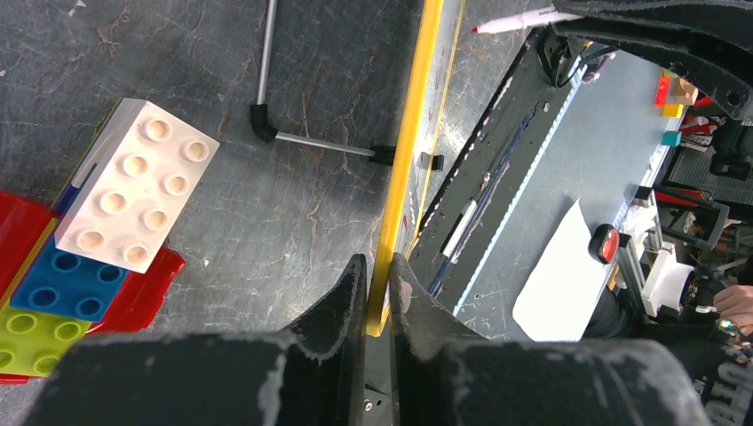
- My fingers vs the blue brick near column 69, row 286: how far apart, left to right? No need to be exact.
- left by 13 cm
